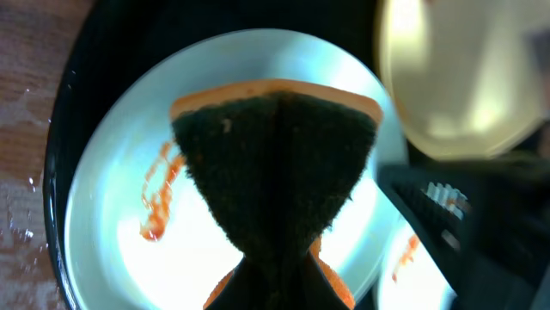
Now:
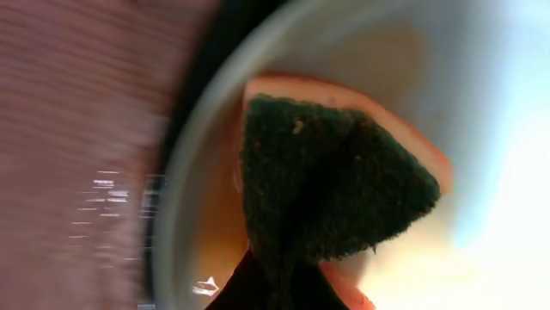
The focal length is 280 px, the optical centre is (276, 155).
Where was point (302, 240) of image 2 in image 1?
on the gripper
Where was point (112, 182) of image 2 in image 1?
out of view
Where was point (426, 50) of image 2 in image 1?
[226, 51]
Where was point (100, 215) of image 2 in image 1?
out of view
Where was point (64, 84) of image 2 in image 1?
out of view
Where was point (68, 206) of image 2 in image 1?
out of view
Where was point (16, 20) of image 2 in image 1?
out of view
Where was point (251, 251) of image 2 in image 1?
on the gripper
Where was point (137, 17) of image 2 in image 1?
out of view
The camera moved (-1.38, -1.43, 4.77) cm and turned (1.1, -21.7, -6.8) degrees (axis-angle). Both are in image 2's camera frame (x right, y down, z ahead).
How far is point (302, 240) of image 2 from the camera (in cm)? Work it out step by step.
Match in image 1: it moves with the camera, so can't triangulate
Depth ≈ 7.9 cm
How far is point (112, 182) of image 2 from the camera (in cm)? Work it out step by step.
Match in image 1: out of view, so can't triangulate
Depth ≈ 9.8 cm
